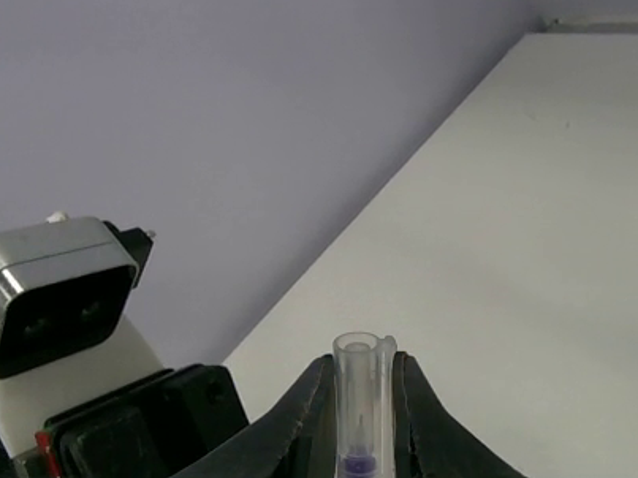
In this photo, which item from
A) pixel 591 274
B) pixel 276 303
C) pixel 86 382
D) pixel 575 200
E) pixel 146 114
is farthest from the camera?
pixel 276 303

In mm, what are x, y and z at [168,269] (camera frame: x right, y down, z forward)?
(-158, 34, 685)

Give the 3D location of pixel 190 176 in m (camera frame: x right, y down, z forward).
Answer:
(-0.130, -0.063, 0.667)

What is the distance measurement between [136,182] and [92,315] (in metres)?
0.456

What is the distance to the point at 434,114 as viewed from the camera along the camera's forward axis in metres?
0.766

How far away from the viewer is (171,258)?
2.240 ft

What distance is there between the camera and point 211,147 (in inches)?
26.28

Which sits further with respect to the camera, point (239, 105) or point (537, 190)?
point (239, 105)

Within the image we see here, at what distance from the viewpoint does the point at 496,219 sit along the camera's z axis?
0.578 meters

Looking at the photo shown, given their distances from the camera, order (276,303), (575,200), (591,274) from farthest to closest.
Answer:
(276,303) > (575,200) > (591,274)

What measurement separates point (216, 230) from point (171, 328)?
0.120 m

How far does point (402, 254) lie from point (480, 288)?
0.389ft

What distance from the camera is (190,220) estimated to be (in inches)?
26.75

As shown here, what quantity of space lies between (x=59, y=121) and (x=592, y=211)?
1.577 feet

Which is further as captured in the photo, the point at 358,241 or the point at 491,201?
the point at 358,241

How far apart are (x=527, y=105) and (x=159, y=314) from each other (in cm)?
46.0

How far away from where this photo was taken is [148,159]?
25.39 inches

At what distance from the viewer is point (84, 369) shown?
0.711ft

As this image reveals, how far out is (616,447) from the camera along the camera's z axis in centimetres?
36.2

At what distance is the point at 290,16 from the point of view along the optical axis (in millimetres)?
663

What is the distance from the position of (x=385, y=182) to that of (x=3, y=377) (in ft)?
1.959

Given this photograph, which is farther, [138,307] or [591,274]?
[138,307]

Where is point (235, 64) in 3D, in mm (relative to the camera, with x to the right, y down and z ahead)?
(-82, -174, 654)
